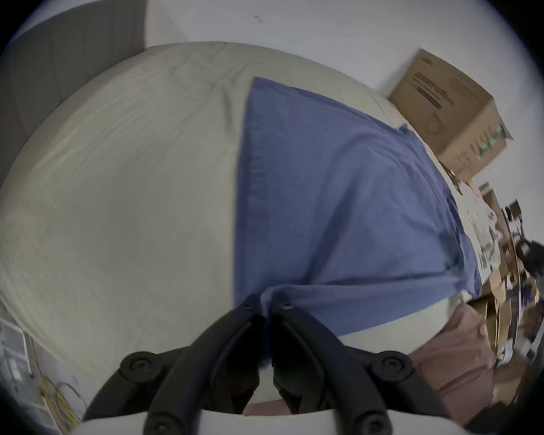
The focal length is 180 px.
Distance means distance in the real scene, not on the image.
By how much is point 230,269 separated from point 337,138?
24.3 centimetres

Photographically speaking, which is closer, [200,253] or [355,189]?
[200,253]

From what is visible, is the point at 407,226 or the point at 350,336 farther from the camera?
the point at 407,226

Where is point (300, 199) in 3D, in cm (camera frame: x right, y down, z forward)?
(2.8, -1.8, 17.2)

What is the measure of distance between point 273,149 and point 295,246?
0.12 metres

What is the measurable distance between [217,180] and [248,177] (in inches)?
1.24

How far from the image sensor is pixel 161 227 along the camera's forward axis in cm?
12.6

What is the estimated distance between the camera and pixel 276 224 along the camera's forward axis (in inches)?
6.02

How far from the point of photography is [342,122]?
28.0cm

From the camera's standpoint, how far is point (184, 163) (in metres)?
0.16

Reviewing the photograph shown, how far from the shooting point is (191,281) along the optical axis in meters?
0.12

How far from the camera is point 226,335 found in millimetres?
61

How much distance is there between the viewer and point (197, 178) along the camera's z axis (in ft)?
0.51

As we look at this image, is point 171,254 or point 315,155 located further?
point 315,155

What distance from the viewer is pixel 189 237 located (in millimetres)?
129

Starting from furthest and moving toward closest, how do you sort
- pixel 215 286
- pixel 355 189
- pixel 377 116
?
pixel 377 116 → pixel 355 189 → pixel 215 286

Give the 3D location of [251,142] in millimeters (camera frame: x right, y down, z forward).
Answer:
(-24, -92, 200)

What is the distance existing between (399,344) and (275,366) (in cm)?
17.7

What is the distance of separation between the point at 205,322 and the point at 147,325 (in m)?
0.05

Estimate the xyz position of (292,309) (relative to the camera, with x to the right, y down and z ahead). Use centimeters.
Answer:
(1.1, 4.6, 7.9)

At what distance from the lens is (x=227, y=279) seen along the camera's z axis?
12.4cm

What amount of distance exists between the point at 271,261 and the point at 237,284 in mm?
32

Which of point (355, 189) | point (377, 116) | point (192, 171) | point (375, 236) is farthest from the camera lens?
point (377, 116)
